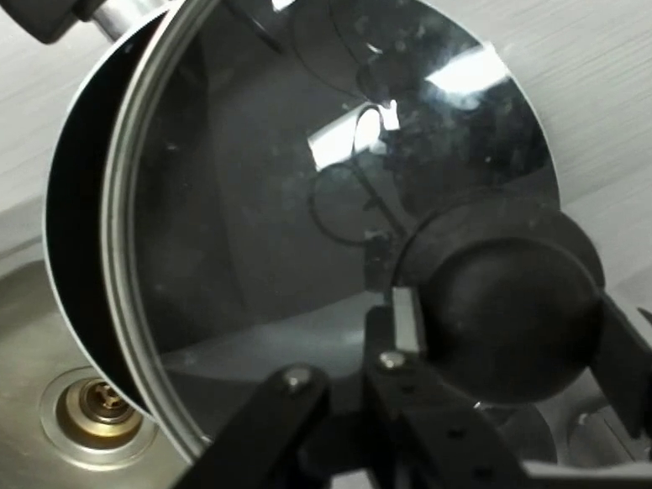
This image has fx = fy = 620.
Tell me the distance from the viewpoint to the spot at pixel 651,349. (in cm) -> 12.6 centimeters
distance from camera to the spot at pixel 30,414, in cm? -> 66.9 centimeters
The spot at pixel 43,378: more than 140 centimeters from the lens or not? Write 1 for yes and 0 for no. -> 0
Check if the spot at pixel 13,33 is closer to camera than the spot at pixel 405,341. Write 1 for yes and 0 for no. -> 0
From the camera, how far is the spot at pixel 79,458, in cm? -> 68.8 centimeters
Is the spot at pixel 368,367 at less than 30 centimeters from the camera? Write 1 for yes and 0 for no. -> 1
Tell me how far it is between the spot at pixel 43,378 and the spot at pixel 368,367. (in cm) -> 61.0 centimeters
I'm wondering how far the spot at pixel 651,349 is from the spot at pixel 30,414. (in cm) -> 67.6 centimeters
